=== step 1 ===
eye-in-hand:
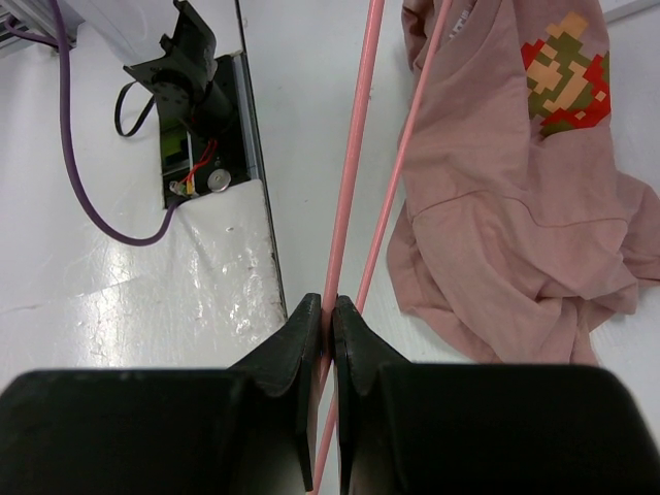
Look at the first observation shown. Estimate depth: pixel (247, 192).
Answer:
Depth: 18.6 inches.
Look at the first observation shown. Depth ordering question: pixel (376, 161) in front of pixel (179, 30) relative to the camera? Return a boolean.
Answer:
False
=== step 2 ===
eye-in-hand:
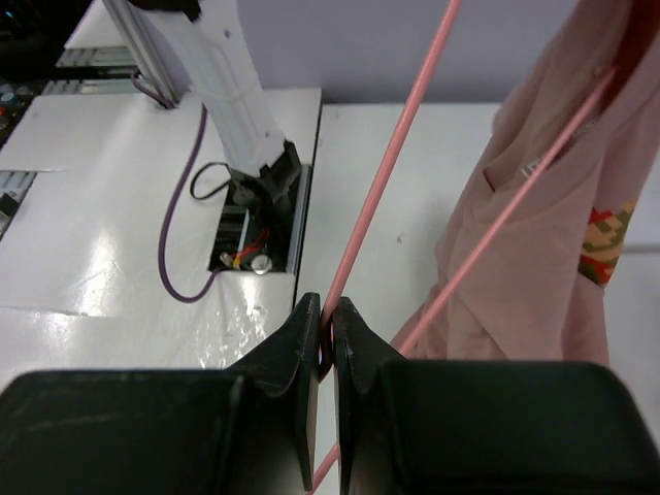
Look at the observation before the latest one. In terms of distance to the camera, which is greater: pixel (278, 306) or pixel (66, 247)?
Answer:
Looks like pixel (66, 247).
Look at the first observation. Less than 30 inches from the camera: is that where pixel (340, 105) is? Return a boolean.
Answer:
True
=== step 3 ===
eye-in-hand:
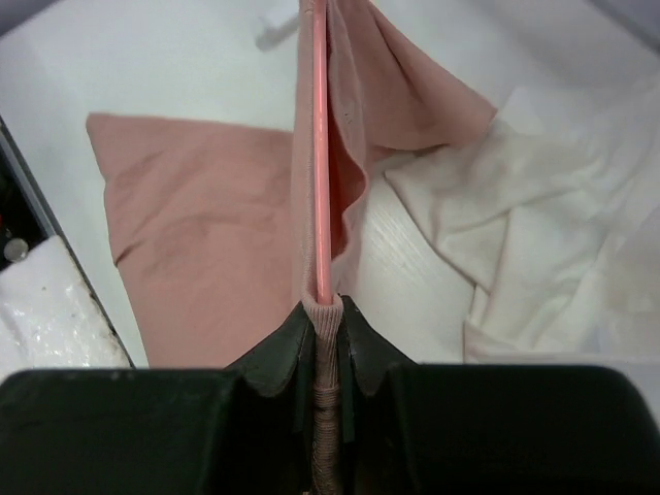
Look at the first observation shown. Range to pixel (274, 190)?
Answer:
Around 18.4 inches.
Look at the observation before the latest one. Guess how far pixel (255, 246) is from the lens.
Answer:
Close to 23.4 inches.
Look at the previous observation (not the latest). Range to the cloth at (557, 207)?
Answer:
That's 9.9 inches.
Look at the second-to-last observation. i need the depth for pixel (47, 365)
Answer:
It's 21.3 inches away.
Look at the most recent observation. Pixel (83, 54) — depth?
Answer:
22.7 inches or so.
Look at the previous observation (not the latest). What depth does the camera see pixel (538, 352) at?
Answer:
Around 11.7 inches.
